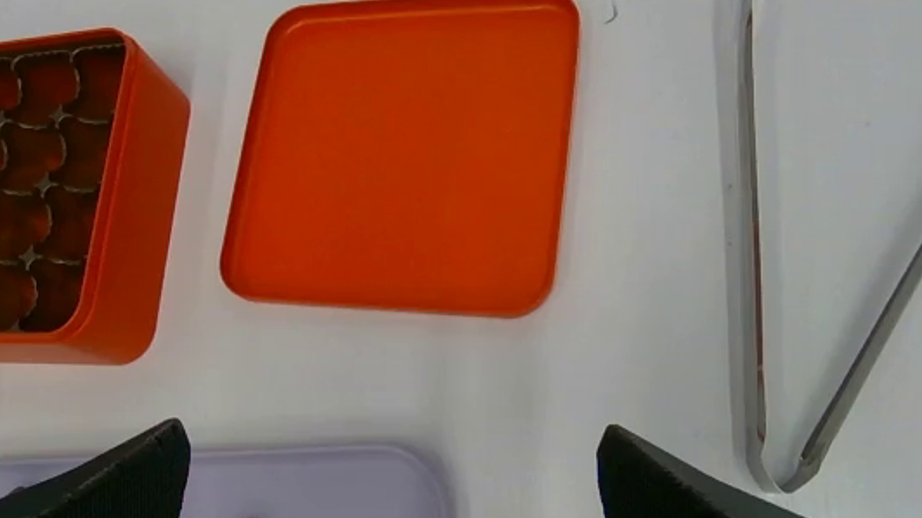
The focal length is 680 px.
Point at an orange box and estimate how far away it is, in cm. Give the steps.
Location: (9, 220)
Edges: (13, 359), (20, 41)
Apparent size = √((20 − 13)² + (359 − 41)²) = 318 px
Actual size ≈ 19.1 cm
Depth = focal length × actual size / apparent size = 680 × 19.1 / 318 = 40.8 cm
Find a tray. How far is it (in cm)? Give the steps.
Location: (406, 146)
Edges: (247, 134), (565, 157)
Apparent size = √((565 − 247)² + (157 − 134)²) = 319 px
Actual size ≈ 18.8 cm
Depth = focal length × actual size / apparent size = 680 × 18.8 / 319 = 40.1 cm
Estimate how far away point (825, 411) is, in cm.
29.5
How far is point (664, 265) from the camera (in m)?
0.328
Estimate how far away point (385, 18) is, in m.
0.404
